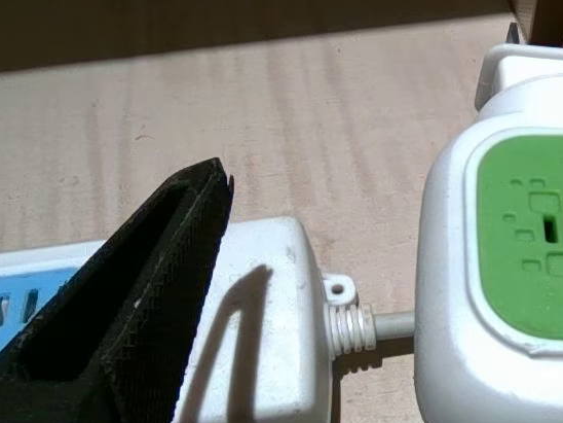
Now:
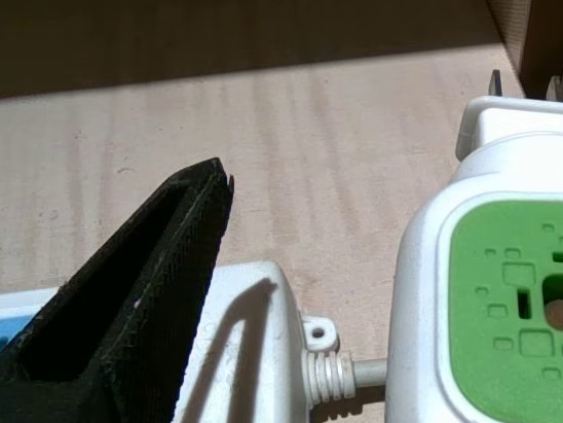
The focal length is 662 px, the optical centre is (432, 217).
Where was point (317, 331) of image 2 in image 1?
[337, 288]
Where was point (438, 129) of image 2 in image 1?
[450, 95]
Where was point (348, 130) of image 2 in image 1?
[362, 97]
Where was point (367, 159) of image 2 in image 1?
[381, 124]
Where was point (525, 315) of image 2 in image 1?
[551, 240]
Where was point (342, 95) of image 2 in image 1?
[355, 63]
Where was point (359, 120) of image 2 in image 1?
[372, 88]
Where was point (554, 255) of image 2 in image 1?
out of view
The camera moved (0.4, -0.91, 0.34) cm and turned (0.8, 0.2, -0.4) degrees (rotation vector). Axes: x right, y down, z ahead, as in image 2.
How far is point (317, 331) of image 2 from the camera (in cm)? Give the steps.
Same point in image 1: (337, 288)
Lens distortion: small
Without the rotation = (337, 288) rotated by (-0.8, -0.2, 0.4) degrees = (334, 297)
Parallax in y = 297 - 331 = -34 px
Pixels from centre = 297 - 217 = 80 px
Depth = (focal length * move down - pixels from centre * move ahead) / parallax = (662 * (-0.91) - 80 * 0.34) / (-34) = (-602.42 - 27.2) / (-34) = -629.62 / (-34) = 18.5 cm
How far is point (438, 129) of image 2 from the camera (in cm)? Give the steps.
Same point in image 1: (450, 95)
Lens distortion: small
Without the rotation = (450, 95) rotated by (-0.8, -0.2, 0.4) degrees = (448, 105)
Parallax in y = 105 - 129 = -24 px
Pixels from centre = 105 - 217 = -112 px
Depth = (focal length * move down - pixels from centre * move ahead) / parallax = (662 * (-0.91) - (-112) * 0.34) / (-24) = (-602.42 - (-38.08)) / (-24) = -564.34 / (-24) = 23.5 cm
